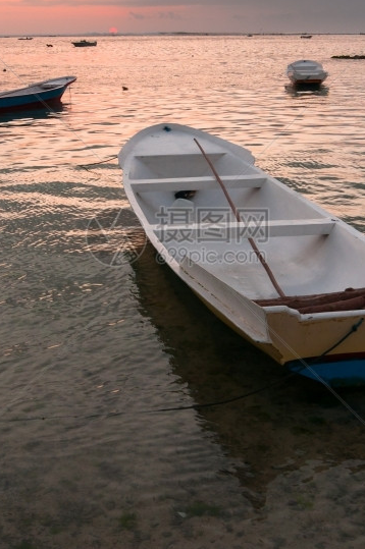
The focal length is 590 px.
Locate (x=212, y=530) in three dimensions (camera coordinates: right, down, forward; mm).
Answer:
(211, 1789, 4281)

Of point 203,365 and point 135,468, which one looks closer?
point 135,468

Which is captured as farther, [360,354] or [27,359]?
[27,359]

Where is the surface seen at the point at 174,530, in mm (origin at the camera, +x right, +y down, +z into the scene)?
(-54, 1793, 4288)

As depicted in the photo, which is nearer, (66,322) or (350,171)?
(66,322)

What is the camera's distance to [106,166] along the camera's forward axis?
54.3ft

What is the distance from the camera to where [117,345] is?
6858mm

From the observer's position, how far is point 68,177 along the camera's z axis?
15054 millimetres

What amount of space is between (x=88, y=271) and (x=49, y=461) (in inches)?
171

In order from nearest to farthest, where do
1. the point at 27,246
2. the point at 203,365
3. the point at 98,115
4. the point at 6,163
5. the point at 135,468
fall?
the point at 135,468 → the point at 203,365 → the point at 27,246 → the point at 6,163 → the point at 98,115

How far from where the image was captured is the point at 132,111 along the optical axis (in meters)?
29.3

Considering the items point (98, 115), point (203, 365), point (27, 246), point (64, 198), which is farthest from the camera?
point (98, 115)

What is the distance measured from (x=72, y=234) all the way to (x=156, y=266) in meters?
2.13

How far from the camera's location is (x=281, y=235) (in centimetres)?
770

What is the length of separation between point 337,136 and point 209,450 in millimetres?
17453

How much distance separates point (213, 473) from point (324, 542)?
1.02 metres

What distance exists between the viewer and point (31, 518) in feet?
14.4

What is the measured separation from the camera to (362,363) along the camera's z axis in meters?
5.36

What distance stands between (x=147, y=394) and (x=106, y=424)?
61 cm

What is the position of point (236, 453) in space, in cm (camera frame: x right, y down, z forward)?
(45, 150, 509)

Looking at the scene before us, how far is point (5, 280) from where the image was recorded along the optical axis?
8529 millimetres

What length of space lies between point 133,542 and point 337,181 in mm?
11637
